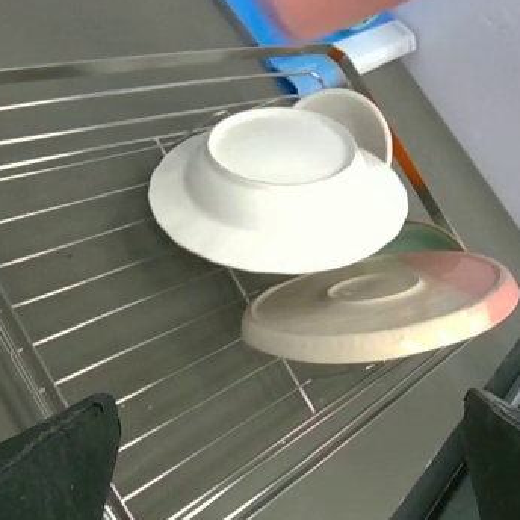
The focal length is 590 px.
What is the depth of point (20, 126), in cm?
47.1
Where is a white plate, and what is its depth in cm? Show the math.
Pixel: (399, 306)
Endpoints: (245, 340), (513, 278)
Size in pixels = sqrt((513 - 245)^2 + (340 - 278)^2) = 275 px
True size ≈ 19.1 cm
Depth = focal length * true size / size in pixels = 590 * 19.1 / 275 = 41.0 cm
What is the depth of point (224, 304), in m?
0.520
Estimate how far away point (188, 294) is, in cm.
50.2
